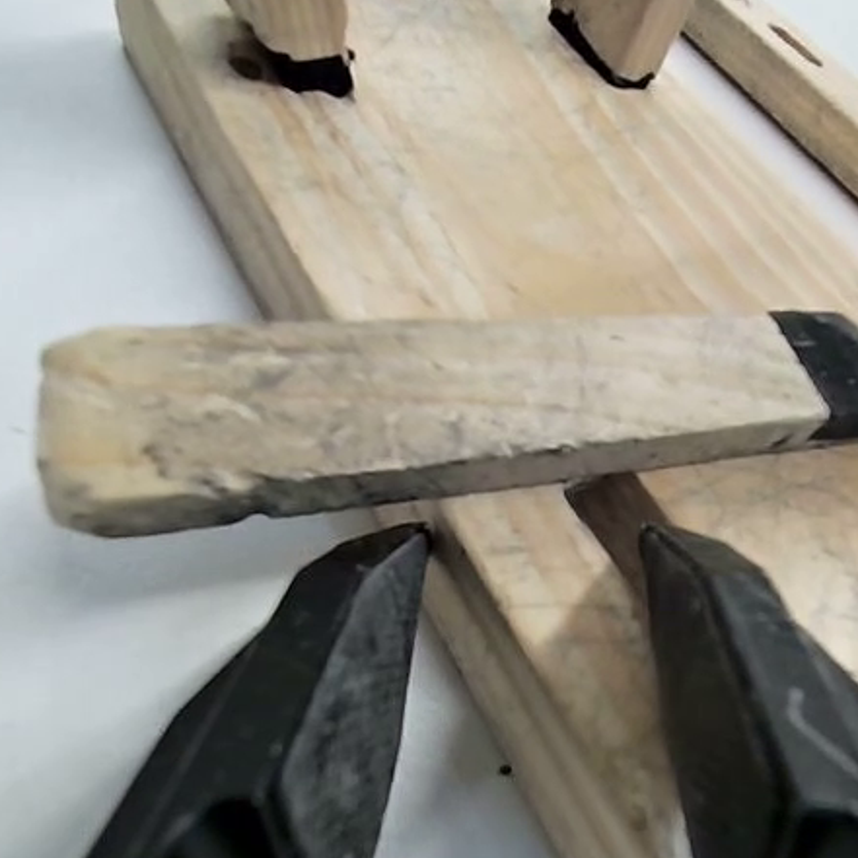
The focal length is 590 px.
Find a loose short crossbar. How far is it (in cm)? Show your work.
Pixel: (442, 413)
Opposite edges: (471, 322), (476, 494)
Size in pixels = √((476 − 471)² + (494 − 322)²) = 172 px
Actual size ≈ 2.9 cm
Distance = focal length × actual size / size in pixels = 590 × 2.9 / 172 = 9.9 cm
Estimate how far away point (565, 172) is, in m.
0.155
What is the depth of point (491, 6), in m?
0.194
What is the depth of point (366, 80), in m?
0.144
